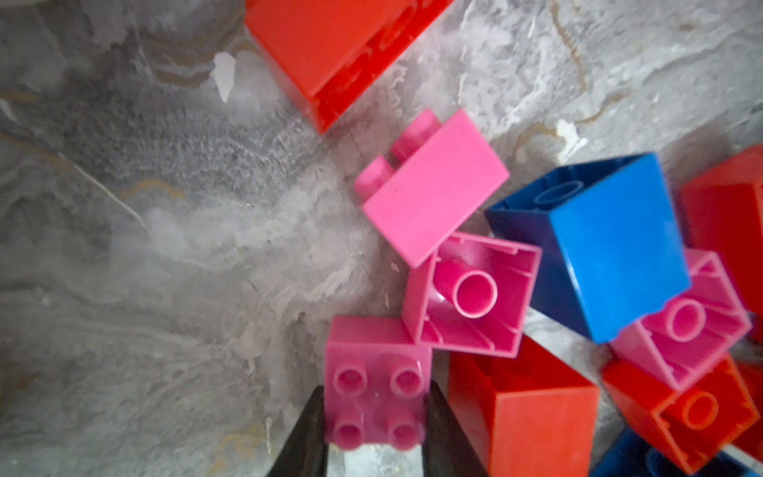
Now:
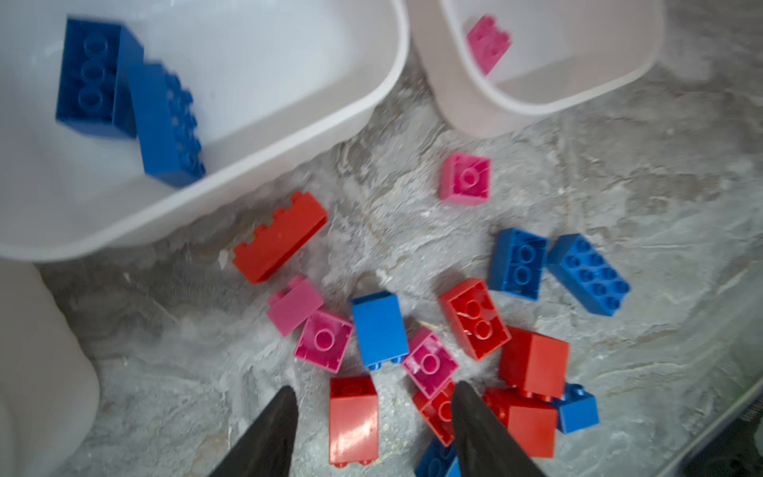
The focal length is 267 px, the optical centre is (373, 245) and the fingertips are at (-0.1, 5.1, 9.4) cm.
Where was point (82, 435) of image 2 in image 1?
out of view
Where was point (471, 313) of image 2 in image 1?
out of view
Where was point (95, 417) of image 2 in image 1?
[10, 400]
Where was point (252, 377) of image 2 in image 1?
[305, 333]
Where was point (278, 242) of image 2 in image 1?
out of view
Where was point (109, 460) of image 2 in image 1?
[52, 471]
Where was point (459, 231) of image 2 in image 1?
[741, 39]
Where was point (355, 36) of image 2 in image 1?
out of view
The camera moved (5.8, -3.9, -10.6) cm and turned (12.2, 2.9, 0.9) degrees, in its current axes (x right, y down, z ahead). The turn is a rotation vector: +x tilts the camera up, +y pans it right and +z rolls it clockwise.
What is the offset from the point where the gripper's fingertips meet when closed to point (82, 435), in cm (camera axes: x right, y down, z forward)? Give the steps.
Match in image 1: out of view, so can't triangulate
Depth ≈ 16.0 cm
Right of the camera ≈ -17.6 cm
Down from the camera ≈ 10.6 cm
From the fingertips = (right, down, depth) − fingertips = (-17.6, 10.6, 16.0) − (-0.1, 5.1, 9.4) = (-17.5, 5.5, 6.6) cm
Between the fingers? no
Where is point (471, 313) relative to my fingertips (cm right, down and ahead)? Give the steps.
Match in image 1: out of view, so can't triangulate
Depth ≈ 20.2 cm
Right of the camera ≈ 7.4 cm
Down from the camera ≈ 4.7 cm
From the fingertips = (right, down, depth) − fingertips = (7.4, 4.7, 20.2) − (-0.1, 5.1, 9.4) = (7.5, -0.4, 10.8) cm
Between the fingers? no
